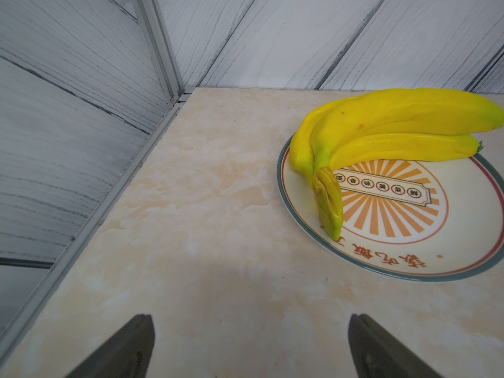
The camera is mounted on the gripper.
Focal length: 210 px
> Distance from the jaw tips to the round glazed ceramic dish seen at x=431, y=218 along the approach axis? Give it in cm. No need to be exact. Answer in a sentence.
Looking down the gripper's axis, the fingertips are behind the round glazed ceramic dish seen at x=431, y=218 by 10 cm.
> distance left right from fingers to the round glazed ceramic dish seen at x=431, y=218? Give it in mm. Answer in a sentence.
Compared with the fingertips, the round glazed ceramic dish seen at x=431, y=218 sits off to the side by 169 mm right.
